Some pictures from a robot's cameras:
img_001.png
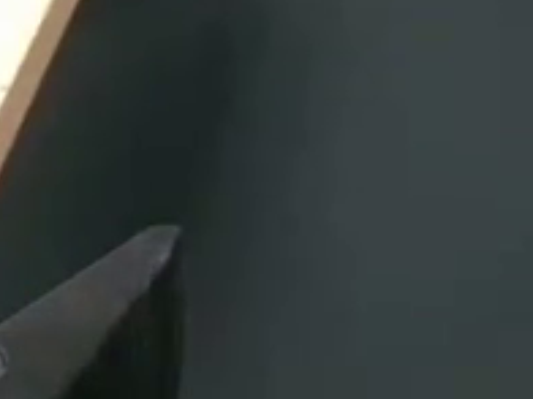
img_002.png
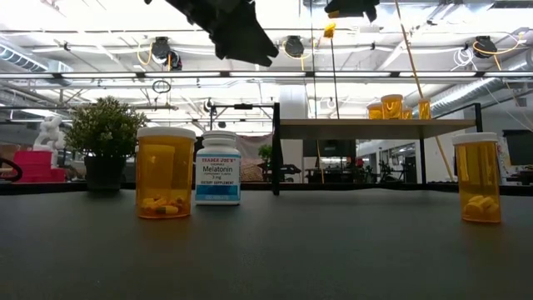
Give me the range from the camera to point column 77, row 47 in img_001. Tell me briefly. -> Point column 77, row 47 in img_001 sits about 0.437 m away.
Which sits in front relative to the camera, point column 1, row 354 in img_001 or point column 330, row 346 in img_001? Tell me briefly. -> Point column 1, row 354 in img_001 sits closer.
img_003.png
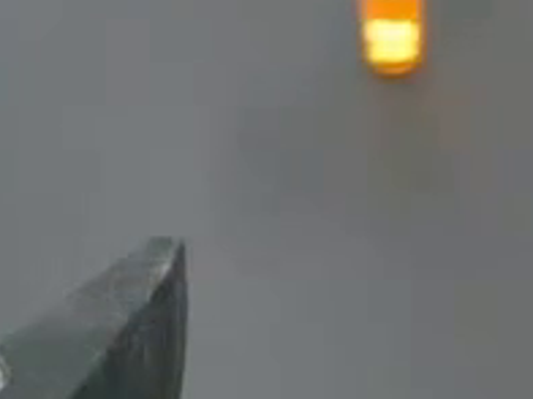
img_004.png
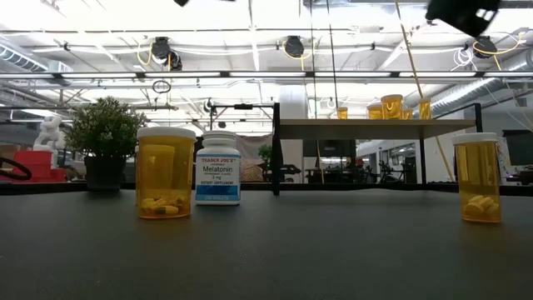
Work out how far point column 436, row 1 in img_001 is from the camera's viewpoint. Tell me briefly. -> I'd estimate 0.416 m.
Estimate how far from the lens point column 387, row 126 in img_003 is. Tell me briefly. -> Approximately 0.355 m.
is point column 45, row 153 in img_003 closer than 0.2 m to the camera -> no
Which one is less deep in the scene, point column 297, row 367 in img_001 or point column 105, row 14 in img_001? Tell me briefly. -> It's point column 297, row 367 in img_001.
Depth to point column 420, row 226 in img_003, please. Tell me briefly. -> Close to 0.333 m.
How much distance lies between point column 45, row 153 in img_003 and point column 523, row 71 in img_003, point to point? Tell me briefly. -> Roughly 0.203 m.
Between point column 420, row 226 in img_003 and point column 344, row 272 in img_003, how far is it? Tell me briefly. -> 0.034 m or so.
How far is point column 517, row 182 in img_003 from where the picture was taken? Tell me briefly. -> The depth is 0.335 m.
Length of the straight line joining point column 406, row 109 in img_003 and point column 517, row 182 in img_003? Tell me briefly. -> 0.054 m or so.
